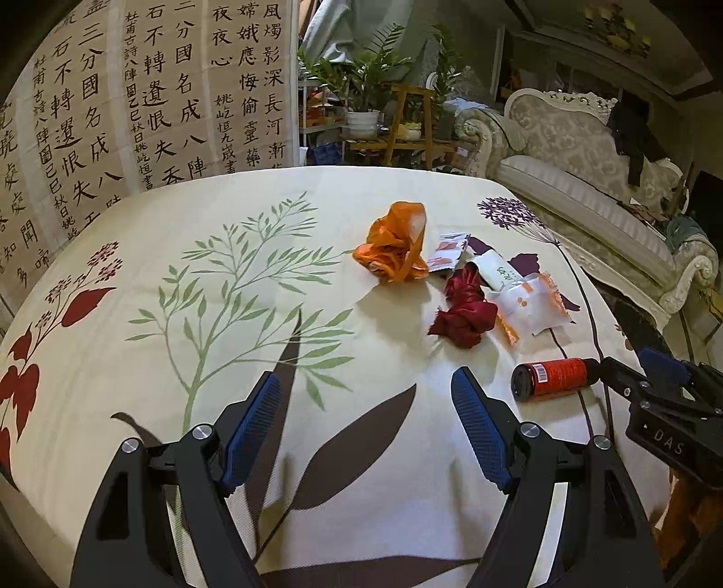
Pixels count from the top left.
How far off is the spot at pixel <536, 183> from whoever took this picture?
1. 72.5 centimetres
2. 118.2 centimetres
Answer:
2
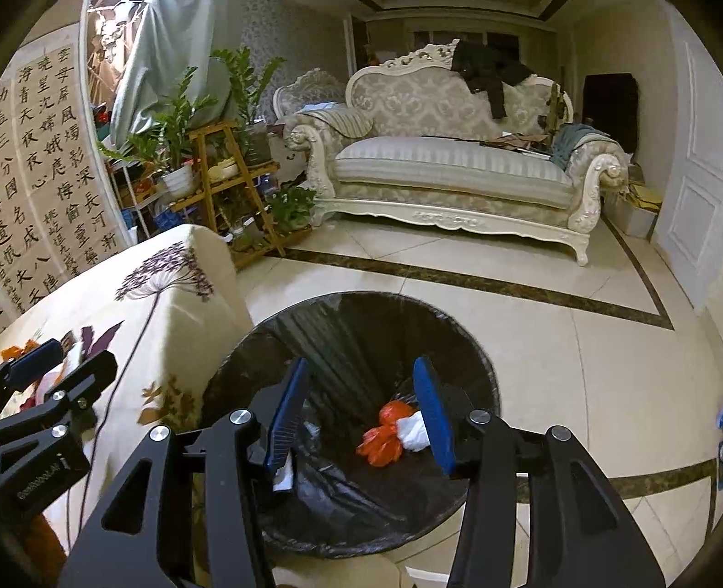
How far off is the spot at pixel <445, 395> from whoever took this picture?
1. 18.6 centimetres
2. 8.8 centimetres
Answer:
2
